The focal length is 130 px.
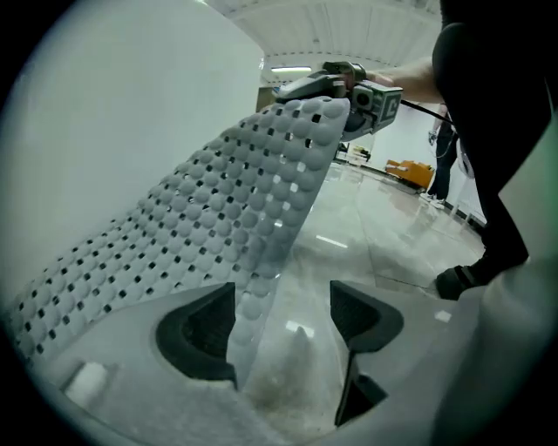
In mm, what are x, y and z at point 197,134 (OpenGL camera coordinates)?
(-224, 232, -280)

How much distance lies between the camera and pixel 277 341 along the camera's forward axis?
110 mm

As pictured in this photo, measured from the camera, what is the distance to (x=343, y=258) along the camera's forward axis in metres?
0.232

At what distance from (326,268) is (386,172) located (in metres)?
4.967

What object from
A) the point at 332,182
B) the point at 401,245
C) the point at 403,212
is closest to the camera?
the point at 401,245

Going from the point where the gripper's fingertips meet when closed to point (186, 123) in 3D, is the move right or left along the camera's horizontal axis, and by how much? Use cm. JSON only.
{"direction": "left", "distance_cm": 24.0}

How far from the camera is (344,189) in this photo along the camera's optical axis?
0.665 m

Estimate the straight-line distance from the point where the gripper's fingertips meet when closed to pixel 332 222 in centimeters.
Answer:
27.6

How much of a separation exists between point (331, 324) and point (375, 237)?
0.270m

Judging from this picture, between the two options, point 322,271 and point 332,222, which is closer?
point 322,271

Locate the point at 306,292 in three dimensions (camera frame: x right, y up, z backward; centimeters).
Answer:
(3.5, -10.0, -16.9)

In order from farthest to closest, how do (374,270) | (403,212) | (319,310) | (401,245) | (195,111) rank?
(403,212) > (401,245) > (195,111) > (374,270) > (319,310)

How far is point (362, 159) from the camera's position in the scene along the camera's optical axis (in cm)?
397.7

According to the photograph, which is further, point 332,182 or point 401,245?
point 332,182

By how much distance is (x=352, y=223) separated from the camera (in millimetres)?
355

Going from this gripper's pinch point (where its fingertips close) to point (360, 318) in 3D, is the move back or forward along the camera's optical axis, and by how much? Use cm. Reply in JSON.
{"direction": "back", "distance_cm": 6.1}

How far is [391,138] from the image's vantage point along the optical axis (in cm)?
369.6

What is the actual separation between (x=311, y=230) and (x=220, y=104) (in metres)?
0.446

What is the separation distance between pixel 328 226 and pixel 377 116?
25.5 centimetres

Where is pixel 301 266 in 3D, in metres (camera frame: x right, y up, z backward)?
(0.033, -0.075, -0.210)

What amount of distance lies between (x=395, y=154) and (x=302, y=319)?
6132 millimetres

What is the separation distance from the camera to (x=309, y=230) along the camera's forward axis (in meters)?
0.301

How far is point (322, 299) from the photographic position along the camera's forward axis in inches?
6.30

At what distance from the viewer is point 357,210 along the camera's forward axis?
441 mm

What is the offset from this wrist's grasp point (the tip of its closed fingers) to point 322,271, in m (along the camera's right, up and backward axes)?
(0.059, -0.029, -0.093)

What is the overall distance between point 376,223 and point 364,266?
0.232m

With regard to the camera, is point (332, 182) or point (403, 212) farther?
point (332, 182)
